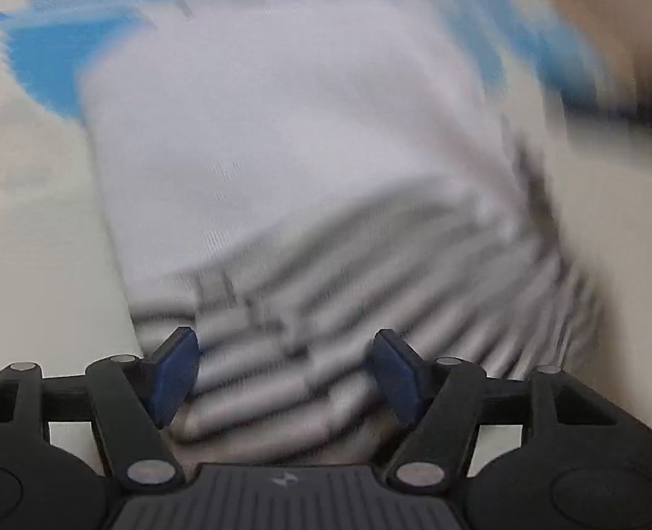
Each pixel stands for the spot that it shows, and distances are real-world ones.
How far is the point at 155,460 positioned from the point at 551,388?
0.08m

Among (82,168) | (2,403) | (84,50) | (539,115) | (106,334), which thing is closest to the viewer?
(2,403)

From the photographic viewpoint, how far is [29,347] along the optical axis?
174mm

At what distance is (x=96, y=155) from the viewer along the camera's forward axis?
23.0 centimetres

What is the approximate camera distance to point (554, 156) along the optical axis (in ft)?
1.41

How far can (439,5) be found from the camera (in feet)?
1.64

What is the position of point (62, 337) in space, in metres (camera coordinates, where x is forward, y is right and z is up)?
(0.182, -0.120, -0.036)

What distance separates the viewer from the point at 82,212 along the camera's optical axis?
0.698 ft

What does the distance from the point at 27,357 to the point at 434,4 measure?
22.23 inches

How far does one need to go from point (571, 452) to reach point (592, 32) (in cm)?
94.8

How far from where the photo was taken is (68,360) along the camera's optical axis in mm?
179

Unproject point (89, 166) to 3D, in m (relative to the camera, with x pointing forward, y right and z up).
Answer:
(0.226, -0.132, 0.054)

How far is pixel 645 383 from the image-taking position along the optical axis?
339mm

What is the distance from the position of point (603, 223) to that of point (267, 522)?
0.48 meters

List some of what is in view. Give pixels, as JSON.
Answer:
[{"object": "small white garment", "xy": [289, 137]}]

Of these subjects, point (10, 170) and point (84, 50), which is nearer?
point (10, 170)

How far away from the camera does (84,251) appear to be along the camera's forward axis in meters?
0.20

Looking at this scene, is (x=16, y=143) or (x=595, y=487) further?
(x=16, y=143)
